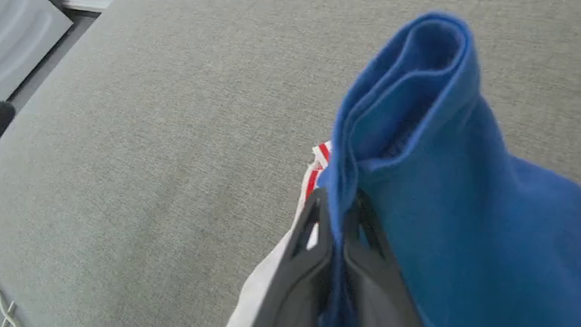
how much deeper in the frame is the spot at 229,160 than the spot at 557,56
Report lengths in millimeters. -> 72 millimeters
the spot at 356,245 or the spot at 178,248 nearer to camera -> the spot at 356,245
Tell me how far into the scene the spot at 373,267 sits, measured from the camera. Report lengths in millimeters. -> 74 millimeters
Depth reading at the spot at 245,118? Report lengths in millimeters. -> 289 millimeters
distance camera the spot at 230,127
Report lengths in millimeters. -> 292 millimeters
